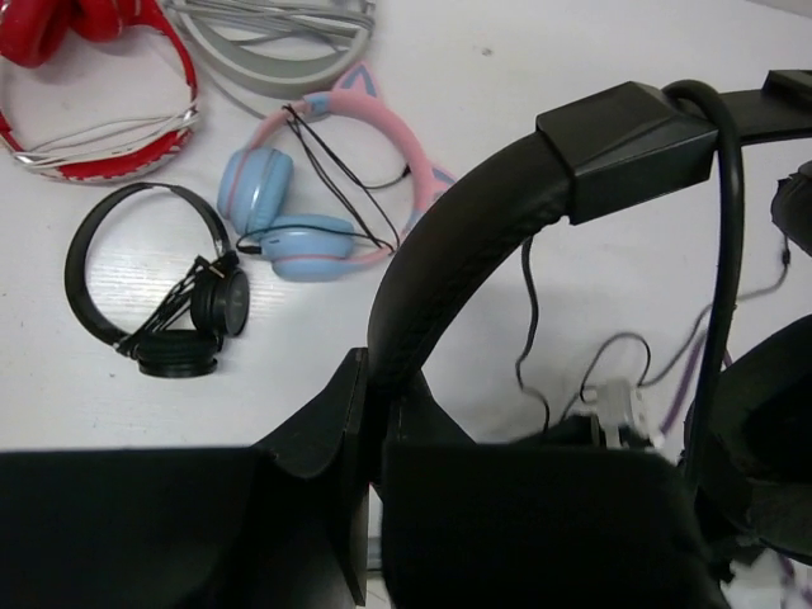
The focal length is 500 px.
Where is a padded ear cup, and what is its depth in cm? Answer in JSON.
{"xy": [170, 354], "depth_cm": 42.3}
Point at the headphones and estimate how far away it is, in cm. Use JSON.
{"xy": [216, 292], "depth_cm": 43.7}
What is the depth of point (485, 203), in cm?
9.3
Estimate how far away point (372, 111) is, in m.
0.509
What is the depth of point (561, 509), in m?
0.032
